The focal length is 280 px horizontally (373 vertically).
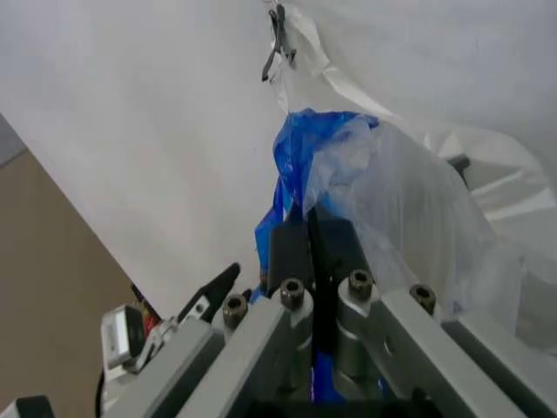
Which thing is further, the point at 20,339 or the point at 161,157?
the point at 20,339

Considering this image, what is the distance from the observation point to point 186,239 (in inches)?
23.13

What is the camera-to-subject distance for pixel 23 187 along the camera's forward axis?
5.876 ft

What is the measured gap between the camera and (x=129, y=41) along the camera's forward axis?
1.332ft

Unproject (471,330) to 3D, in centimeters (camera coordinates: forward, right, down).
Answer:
(7.1, 5.0, 2.2)

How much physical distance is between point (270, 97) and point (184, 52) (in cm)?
13.0

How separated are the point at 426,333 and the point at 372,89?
0.243m

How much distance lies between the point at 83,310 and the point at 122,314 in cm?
195.4

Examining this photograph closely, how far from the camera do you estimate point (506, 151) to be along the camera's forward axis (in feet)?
0.743

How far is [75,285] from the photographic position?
6.022 ft

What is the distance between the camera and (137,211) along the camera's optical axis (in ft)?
2.068

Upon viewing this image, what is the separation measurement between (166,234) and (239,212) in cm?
23.6

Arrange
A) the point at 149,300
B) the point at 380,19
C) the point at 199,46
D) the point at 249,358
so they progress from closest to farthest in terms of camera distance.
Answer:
the point at 249,358, the point at 380,19, the point at 199,46, the point at 149,300

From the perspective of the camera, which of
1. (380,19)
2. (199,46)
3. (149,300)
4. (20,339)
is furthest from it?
(20,339)

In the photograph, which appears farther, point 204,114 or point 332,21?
point 204,114

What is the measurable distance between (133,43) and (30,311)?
1.875 m

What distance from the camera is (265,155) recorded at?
39.0 centimetres

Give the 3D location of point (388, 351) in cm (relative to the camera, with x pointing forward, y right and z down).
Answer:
(7.8, 3.1, 2.8)

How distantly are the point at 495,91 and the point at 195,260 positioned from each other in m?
0.540

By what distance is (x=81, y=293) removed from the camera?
184.5 cm

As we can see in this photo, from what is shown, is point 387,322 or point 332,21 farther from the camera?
point 332,21

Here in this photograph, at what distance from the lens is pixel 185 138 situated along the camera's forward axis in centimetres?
44.6

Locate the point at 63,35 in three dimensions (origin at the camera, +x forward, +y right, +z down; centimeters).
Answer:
(46.3, -35.4, -22.3)
